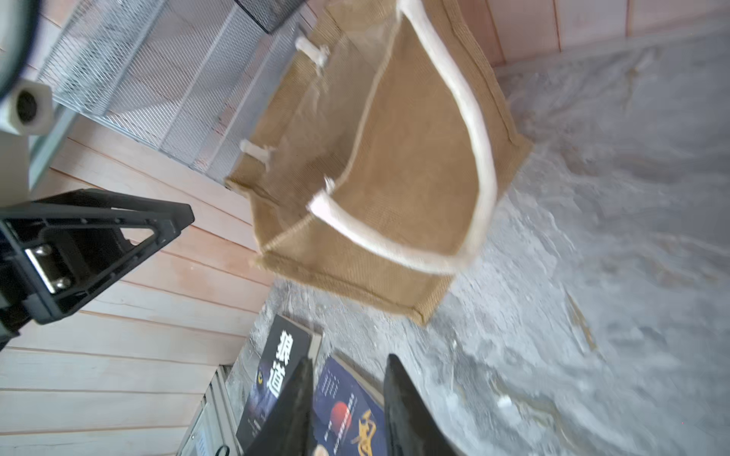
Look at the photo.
(1) Estimate the straight-line distance from the gripper tips to the navy book near x=348, y=420.
Solution: around 11.8 inches
(2) I need to line up with the black book near x=292, y=342. How far sideways?
Solution: left by 4.2 inches
(3) Given the gripper's current pointing direction, how far ahead of the fingertips is the black book near x=292, y=342?
Solution: around 10.1 inches
